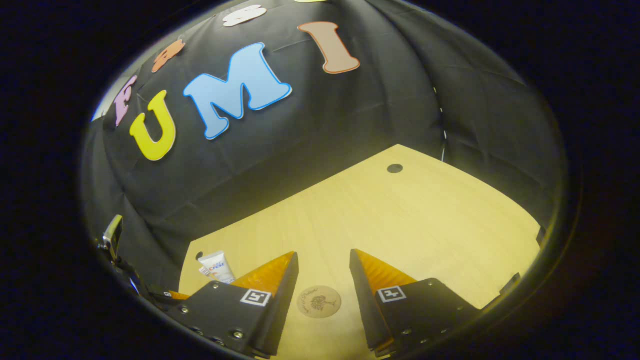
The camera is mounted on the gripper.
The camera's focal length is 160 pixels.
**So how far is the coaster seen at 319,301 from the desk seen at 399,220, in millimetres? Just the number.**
255

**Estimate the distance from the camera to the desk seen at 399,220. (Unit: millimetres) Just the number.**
332

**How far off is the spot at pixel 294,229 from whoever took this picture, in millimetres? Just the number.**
441

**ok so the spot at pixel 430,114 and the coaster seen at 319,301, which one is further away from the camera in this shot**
spot at pixel 430,114

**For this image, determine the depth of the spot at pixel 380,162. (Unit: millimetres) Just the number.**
585

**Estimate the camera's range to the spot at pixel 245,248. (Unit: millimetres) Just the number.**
433

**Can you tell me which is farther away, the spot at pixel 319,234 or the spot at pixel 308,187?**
spot at pixel 308,187

